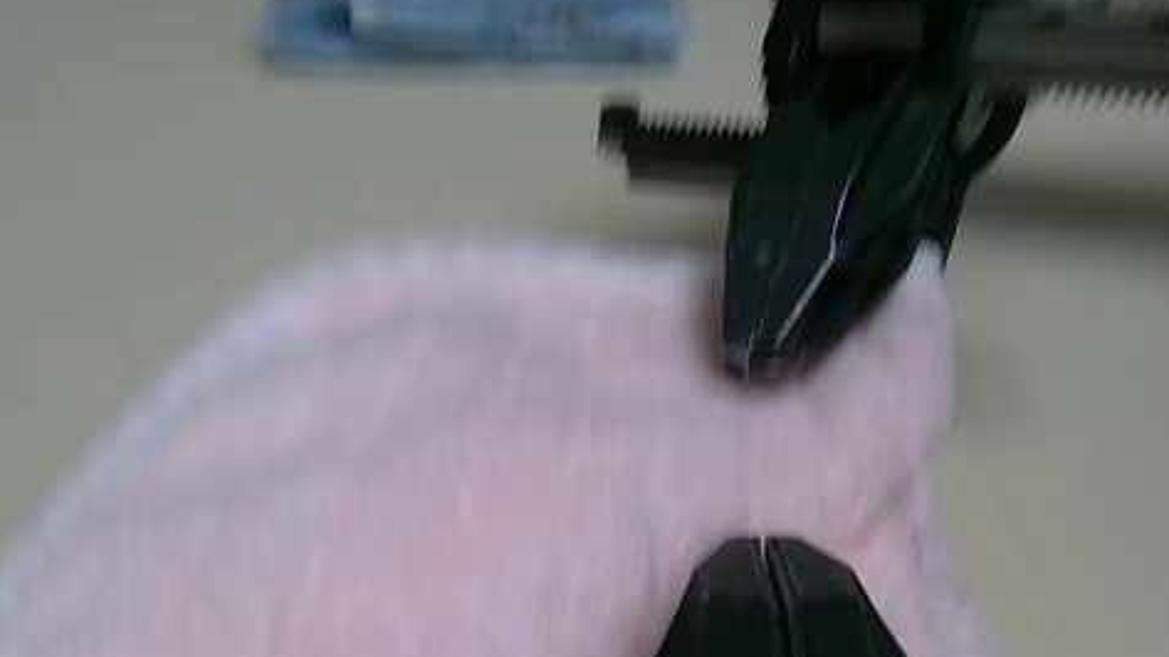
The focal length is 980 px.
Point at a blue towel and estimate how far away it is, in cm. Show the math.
Pixel: (601, 6)
Edge pixels: (270, 3), (680, 3)
Size in pixels = 680 - 270 = 410 px
Real size: about 16.8 cm
Depth = focal length * real size / size in pixels = 980 * 16.8 / 410 = 40.2 cm
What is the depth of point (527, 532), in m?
0.126
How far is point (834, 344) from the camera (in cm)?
15.3
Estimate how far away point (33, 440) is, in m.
0.218
